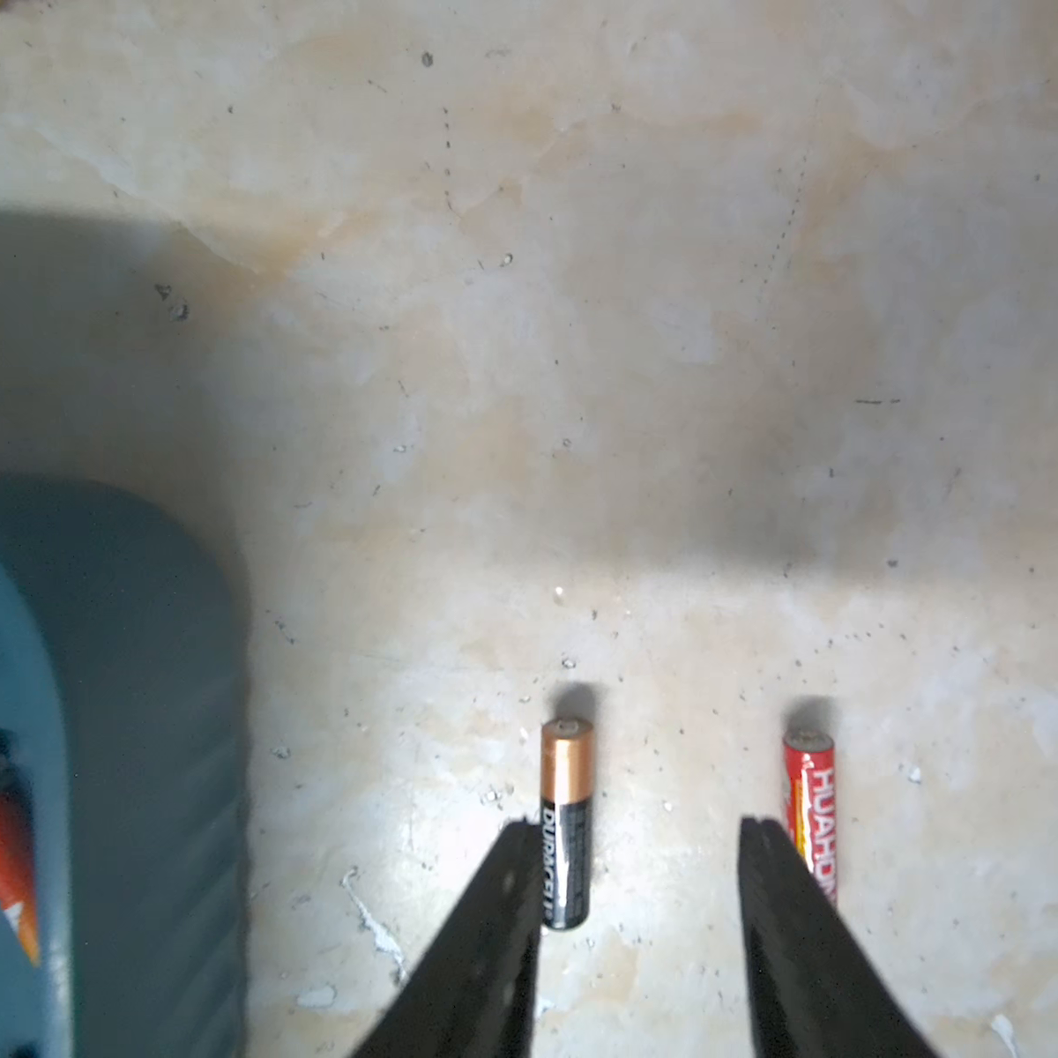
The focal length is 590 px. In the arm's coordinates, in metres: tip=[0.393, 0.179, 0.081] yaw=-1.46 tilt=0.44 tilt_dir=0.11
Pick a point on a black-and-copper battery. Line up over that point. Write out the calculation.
Black-and-copper battery: at (566, 807)
Where the gripper would land: (629, 714)
Gap right in the image: about -0.016 m
Gap up in the image: about -0.018 m
Image right, in the arm's axes = (cos(yaw), sin(yaw)) = (cos(-1.46), sin(-1.46)) = (0.111, -0.994)
Image up, in the arm's axes = (-sin(yaw), cos(yaw)) = (0.994, 0.111)
Move = gap right * image right + gap up * image up = -0.016 * (0.111, -0.994) + (-0.018) * (0.994, 0.111) = (-0.020, 0.014) m
Target = tip + move = (0.393, 0.179) + (-0.020, 0.014) = (0.373, 0.193) m
Distance to move = sqrt((-0.020)^2 + 0.014^2) = 0.024 m
Lined up before moving (within 0.02 m)? 0.024 >= 0.02, so no
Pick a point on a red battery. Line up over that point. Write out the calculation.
Red battery: at (811, 790)
Where the gripper would land: (629, 714)
Gap right in the image: about 0.046 m
Gap up in the image: about -0.014 m
Image right, in the arm's axes = (cos(yaw), sin(yaw)) = (cos(-1.46), sin(-1.46)) = (0.111, -0.994)
Image up, in the arm's axes = (-sin(yaw), cos(yaw)) = (0.994, 0.111)
Move = gap right * image right + gap up * image up = 0.046 * (0.111, -0.994) + (-0.014) * (0.994, 0.111) = (-0.009, -0.047) m
Target = tip + move = (0.393, 0.179) + (-0.009, -0.047) = (0.384, 0.132) m
Distance to move = sqrt((-0.009)^2 + (-0.047)^2) = 0.048 m
Lined up before moving (within 0.02 m)? 0.048 >= 0.02, so no
